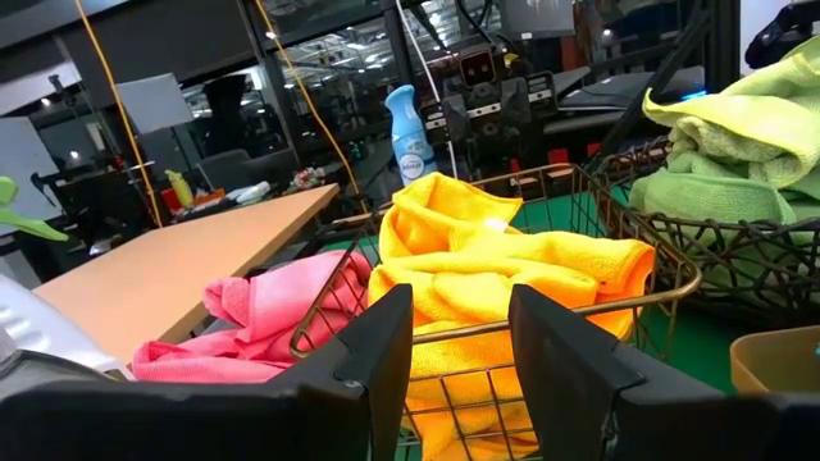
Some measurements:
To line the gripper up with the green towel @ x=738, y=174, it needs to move 8.8 inches to the right.
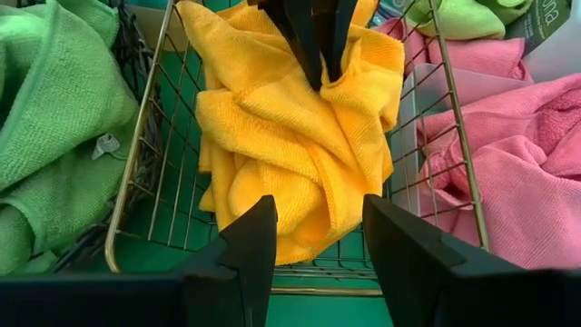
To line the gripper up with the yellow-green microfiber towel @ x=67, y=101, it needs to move 6.0 inches to the left.
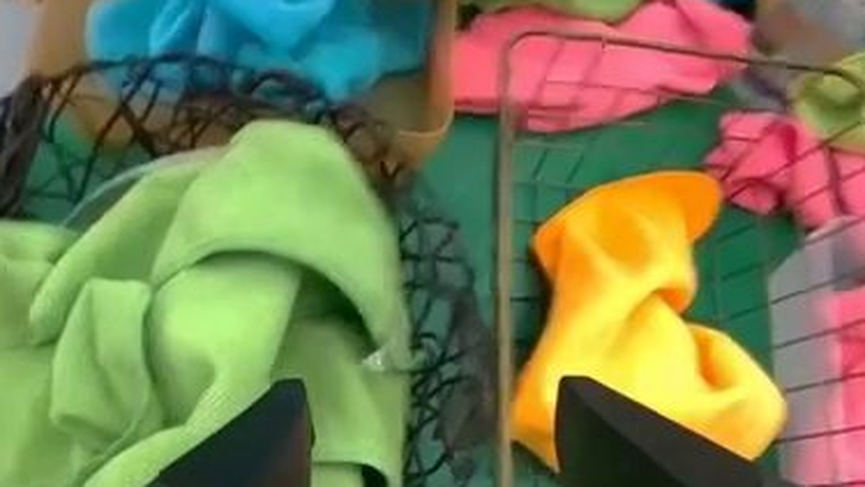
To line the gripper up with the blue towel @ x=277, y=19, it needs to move 2.2 inches to the left.
